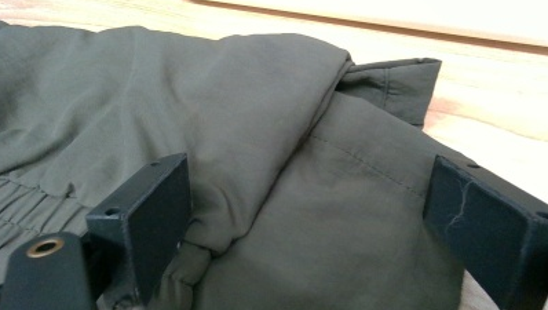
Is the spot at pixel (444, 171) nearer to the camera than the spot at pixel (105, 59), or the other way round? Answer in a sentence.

The spot at pixel (444, 171) is closest.

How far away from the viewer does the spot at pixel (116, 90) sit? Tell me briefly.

About 13.9 cm from the camera.

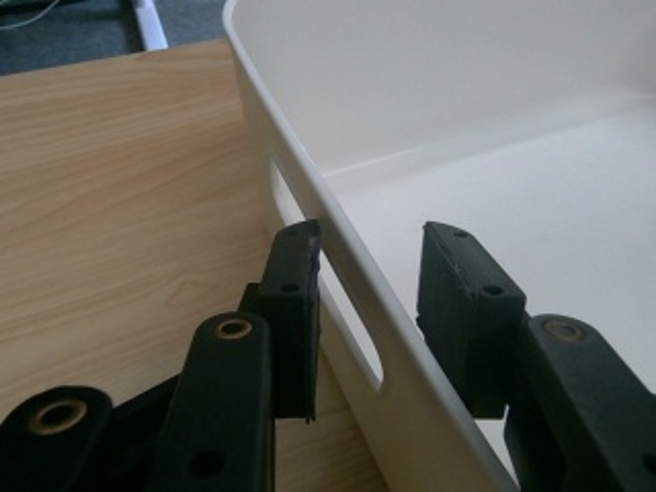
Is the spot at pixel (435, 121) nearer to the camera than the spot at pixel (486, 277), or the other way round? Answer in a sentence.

The spot at pixel (486, 277) is closest.

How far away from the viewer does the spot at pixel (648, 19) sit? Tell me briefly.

About 24.9 cm from the camera.

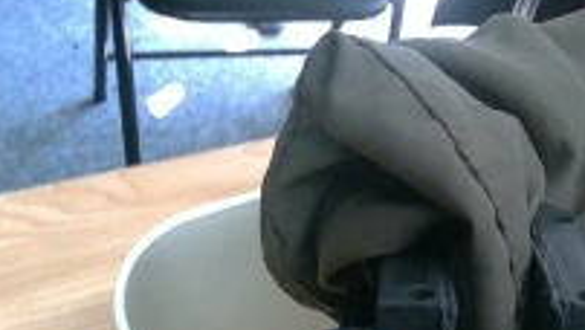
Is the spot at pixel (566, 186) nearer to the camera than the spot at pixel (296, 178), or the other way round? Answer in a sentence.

The spot at pixel (296, 178) is closest.

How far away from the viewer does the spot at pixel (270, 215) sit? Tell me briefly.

About 9.5 cm from the camera.

